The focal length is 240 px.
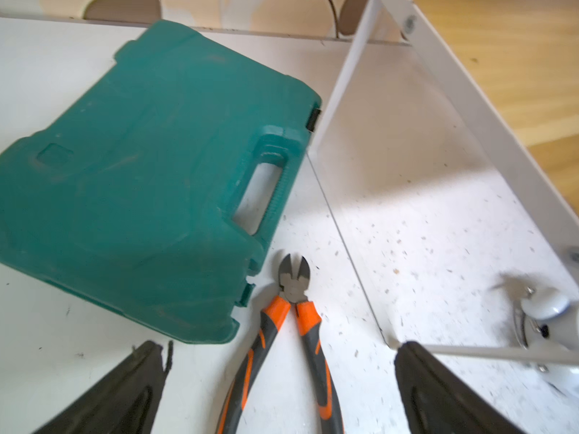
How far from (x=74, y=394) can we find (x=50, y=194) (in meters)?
0.126

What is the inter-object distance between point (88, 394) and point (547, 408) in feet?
1.181

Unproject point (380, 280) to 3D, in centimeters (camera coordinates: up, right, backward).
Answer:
(-5.9, 8.9, -24.2)

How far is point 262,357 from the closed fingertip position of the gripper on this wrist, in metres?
0.097

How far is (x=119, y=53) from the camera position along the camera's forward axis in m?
0.207

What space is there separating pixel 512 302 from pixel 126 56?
443 mm

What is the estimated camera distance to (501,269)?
11.12 inches

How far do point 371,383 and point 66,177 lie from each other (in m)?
0.271

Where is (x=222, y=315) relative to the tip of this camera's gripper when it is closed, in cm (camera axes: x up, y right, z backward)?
(-0.7, -3.8, -5.3)

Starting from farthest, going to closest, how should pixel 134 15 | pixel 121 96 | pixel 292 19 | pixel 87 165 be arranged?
pixel 292 19, pixel 134 15, pixel 121 96, pixel 87 165

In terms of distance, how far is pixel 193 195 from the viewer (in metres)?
0.173

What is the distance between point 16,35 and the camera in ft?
0.834

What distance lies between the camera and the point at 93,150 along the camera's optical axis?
0.167 meters

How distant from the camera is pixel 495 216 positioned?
31.3 cm

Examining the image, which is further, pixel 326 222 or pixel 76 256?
pixel 326 222

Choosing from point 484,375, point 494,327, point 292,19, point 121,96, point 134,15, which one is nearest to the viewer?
point 121,96

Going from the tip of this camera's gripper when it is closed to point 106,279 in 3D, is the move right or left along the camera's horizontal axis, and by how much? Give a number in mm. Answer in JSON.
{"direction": "left", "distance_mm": 106}

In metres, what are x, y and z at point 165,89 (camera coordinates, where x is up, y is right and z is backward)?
(0.102, -0.106, -0.202)

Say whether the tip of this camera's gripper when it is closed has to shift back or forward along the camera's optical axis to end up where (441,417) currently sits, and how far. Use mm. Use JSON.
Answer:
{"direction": "back", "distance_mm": 24}

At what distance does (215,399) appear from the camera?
0.572 feet

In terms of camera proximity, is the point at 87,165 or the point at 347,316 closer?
the point at 87,165

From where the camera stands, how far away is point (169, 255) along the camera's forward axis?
15.4 cm

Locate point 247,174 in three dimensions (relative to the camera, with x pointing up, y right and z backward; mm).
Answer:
(34, -37, -207)

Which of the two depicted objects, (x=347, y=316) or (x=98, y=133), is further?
(x=347, y=316)

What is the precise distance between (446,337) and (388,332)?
0.062m

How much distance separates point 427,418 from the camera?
0.079m
